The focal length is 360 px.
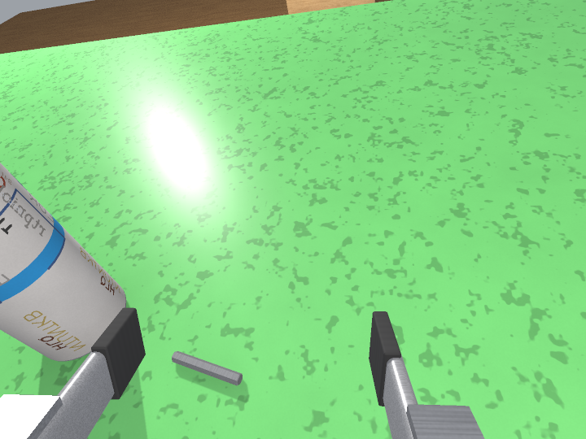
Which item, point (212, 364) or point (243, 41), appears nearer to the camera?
point (212, 364)

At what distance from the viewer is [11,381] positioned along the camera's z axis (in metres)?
0.203

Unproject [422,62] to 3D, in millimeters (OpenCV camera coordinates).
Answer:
(131, -159, 365)

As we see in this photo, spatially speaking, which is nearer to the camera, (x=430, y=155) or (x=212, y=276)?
(x=212, y=276)

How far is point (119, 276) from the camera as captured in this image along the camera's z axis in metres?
0.243

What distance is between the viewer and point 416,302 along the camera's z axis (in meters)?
0.193

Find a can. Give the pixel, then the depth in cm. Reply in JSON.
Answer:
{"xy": [50, 280], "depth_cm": 16.8}

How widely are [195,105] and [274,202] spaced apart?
0.189 meters

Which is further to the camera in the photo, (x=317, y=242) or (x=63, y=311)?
(x=317, y=242)

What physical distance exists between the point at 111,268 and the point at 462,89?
0.322 meters

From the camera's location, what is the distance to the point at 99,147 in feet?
1.191

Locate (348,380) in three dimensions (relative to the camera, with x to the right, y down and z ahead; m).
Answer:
(0.027, 0.077, 0.172)

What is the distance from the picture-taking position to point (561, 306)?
0.178m

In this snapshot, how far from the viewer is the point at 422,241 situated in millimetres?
219

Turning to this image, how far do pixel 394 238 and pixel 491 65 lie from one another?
0.753ft

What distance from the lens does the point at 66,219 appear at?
294 millimetres

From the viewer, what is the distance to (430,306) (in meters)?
0.190

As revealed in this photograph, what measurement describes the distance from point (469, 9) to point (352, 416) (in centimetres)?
47.0
